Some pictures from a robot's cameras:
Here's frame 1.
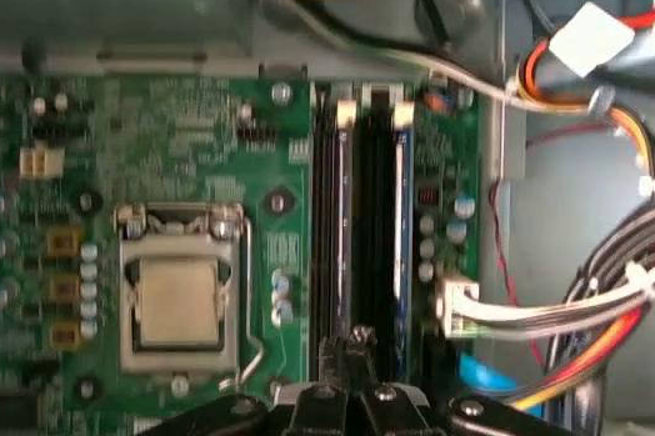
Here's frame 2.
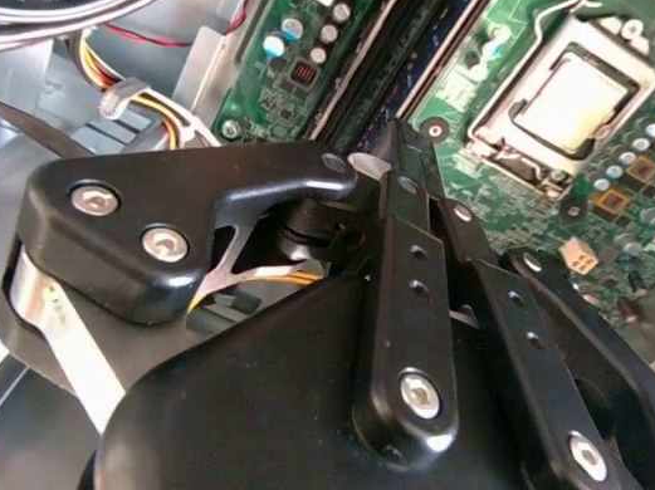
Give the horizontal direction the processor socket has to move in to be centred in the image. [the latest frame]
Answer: left
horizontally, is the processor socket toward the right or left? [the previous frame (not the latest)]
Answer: left
